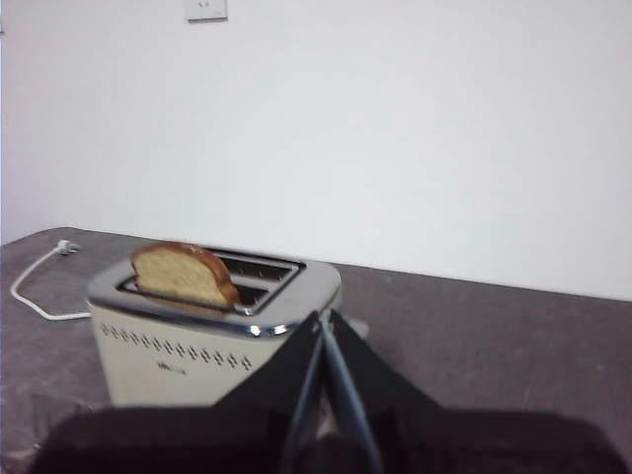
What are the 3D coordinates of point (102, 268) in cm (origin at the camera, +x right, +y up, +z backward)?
(-44.9, -6.6, -90.7)

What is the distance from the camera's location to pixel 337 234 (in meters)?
0.895

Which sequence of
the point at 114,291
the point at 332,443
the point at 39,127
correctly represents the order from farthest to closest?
the point at 39,127
the point at 114,291
the point at 332,443

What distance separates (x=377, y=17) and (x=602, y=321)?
0.598 metres

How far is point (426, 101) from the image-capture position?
749mm

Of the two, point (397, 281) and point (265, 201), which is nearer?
point (397, 281)

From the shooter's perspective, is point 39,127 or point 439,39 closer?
point 439,39

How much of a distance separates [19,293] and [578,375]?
0.917 meters

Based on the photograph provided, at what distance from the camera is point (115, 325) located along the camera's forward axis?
431 millimetres

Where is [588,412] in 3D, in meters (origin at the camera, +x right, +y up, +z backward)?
(0.307, -0.205, -0.519)

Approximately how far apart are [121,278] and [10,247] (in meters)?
0.746

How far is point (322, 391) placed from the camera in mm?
118

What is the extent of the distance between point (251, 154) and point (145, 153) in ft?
0.842

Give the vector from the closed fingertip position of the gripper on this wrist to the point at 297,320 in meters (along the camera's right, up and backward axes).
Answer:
(-0.024, -0.045, -0.265)

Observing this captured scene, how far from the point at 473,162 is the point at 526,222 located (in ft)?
0.451

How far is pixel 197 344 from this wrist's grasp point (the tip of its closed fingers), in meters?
0.302

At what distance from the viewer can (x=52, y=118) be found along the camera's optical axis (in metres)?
1.020

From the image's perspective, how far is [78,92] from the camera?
38.31 inches

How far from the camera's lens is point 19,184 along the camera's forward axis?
3.699 ft

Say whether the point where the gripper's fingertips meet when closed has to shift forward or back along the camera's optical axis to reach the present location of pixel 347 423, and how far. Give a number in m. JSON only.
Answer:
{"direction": "back", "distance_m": 0.030}

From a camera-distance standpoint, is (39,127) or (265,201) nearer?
(265,201)

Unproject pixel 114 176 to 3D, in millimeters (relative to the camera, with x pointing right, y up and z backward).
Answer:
(-481, 136, -1026)

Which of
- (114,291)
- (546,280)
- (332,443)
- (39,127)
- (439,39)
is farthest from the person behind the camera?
(39,127)

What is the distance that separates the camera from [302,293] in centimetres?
42.9

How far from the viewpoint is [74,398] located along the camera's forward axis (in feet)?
1.839

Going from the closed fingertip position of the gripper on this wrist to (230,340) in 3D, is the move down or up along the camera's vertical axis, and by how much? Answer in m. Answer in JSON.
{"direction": "down", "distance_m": 0.060}

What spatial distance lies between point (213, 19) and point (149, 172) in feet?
1.175
